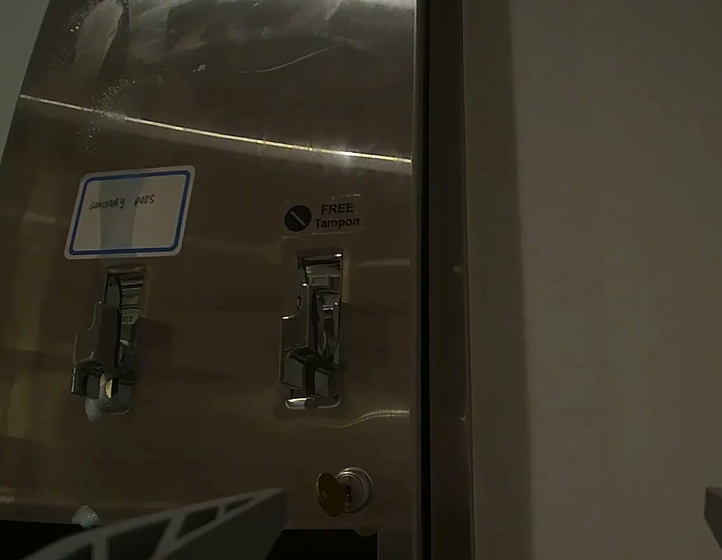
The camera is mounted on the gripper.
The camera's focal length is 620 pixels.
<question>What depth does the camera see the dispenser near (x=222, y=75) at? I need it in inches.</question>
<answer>approximately 16.5 inches</answer>
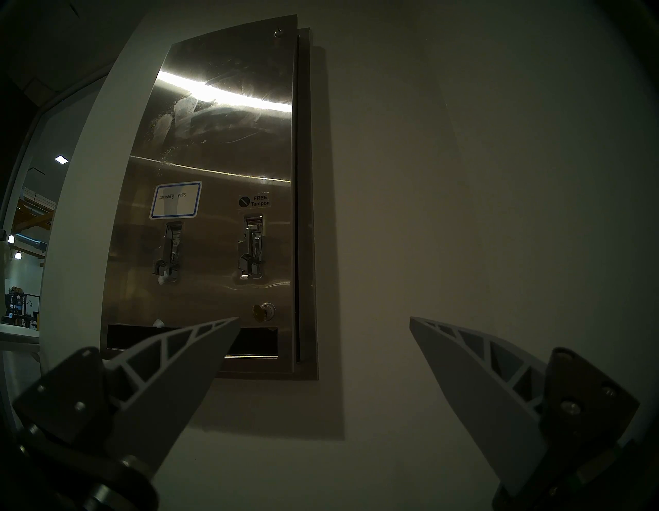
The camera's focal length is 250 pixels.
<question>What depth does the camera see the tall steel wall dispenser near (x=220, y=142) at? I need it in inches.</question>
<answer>approximately 14.8 inches</answer>
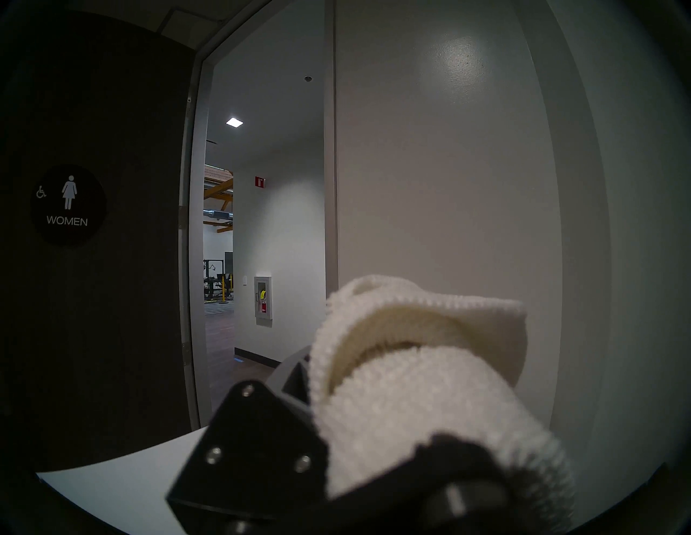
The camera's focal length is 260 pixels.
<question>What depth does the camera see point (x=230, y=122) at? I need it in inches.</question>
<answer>approximately 95.8 inches</answer>
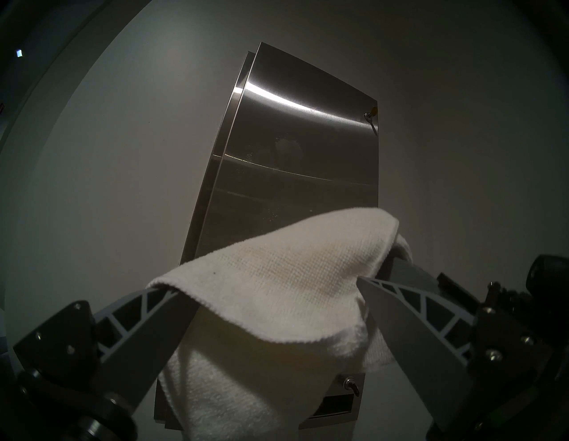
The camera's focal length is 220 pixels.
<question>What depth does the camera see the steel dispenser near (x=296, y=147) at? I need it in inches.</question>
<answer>approximately 14.6 inches</answer>
